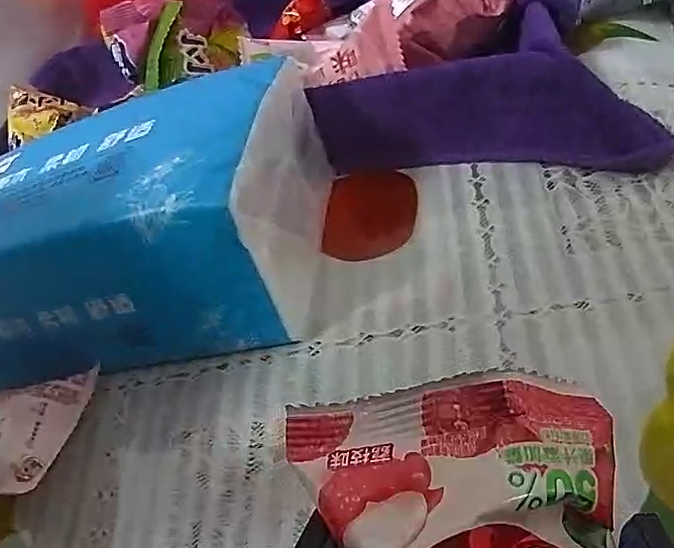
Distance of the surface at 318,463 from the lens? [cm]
Around 11.0 centimeters.
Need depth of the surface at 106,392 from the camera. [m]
Looks like 0.200 meters.
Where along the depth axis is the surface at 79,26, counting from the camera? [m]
0.454 meters or so.
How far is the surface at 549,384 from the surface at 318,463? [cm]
approx 4.5 centimeters
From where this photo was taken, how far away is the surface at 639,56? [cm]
Roughly 25.9 centimeters.
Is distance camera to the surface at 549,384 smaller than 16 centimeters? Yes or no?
Yes.
